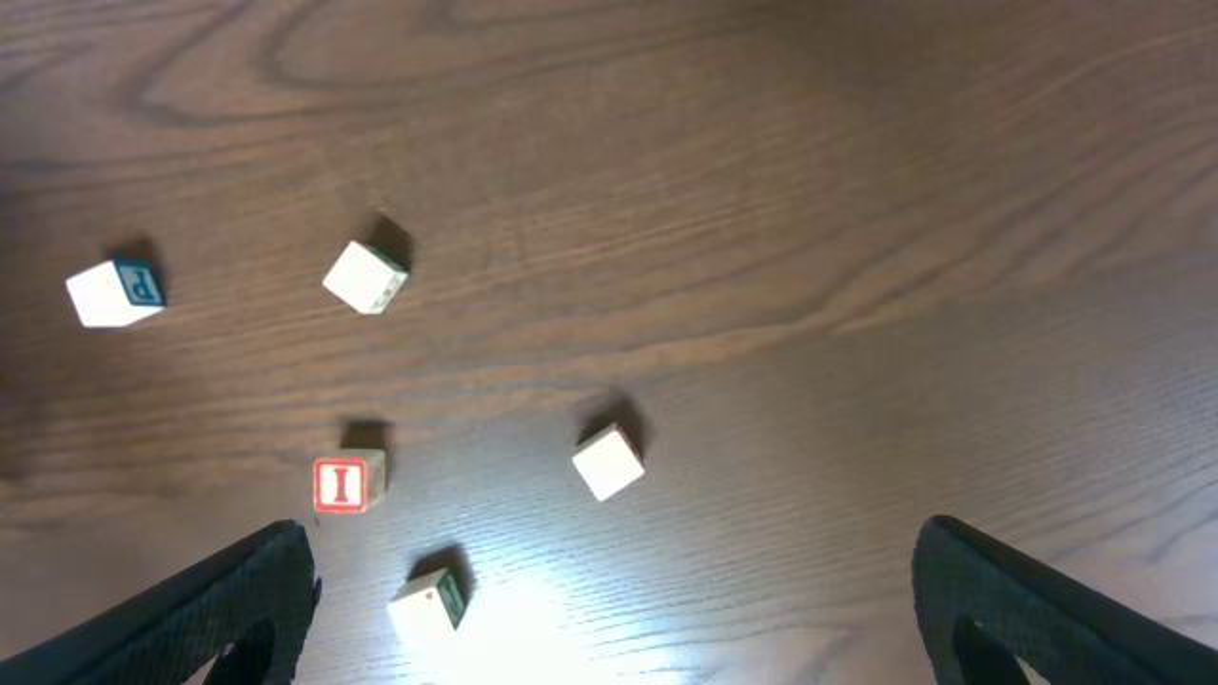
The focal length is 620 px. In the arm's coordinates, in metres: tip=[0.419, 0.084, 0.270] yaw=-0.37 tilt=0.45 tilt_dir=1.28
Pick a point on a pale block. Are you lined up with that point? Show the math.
Pale block: pixel (606, 457)
Where the gripper would land: (621, 406)
Offset right in the picture ≈ -0.008 m
Offset up in the picture ≈ -0.027 m
Picture right, in the arm's axes = (cos(yaw), sin(yaw)) = (cos(-0.37), sin(-0.37)) = (0.932, -0.362)
Picture up, in the arm's axes = (-sin(yaw), cos(yaw)) = (0.362, 0.932)
Move = offset right * picture right + offset up * picture up = -0.008 * (0.932, -0.362) + (-0.027) * (0.362, 0.932) = (-0.017, -0.022) m
New position = tip + move = (0.419, 0.084) + (-0.017, -0.022) = (0.402, 0.062) m
Distance to move = sqrt((-0.017)^2 + (-0.022)^2) = 0.028 m
Lined up (within 0.02 m)? 0.028 >= 0.02, so no
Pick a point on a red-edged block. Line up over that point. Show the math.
Red-edged block: pixel (339, 474)
Where the gripper would land: (621, 406)
Offset right in the picture ≈ -0.159 m
Offset up in the picture ≈ -0.038 m
Picture right, in the arm's axes = (cos(yaw), sin(yaw)) = (cos(-0.37), sin(-0.37)) = (0.932, -0.362)
Picture up, in the arm's axes = (-sin(yaw), cos(yaw)) = (0.362, 0.932)
Move = offset right * picture right + offset up * picture up = -0.159 * (0.932, -0.362) + (-0.038) * (0.362, 0.932) = (-0.162, 0.022) m
New position = tip + move = (0.419, 0.084) + (-0.162, 0.022) = (0.257, 0.106) m
Distance to move = sqrt((-0.162)^2 + 0.022^2) = 0.163 m
Already lined up (within 0.02 m)? 0.163 >= 0.02, so no
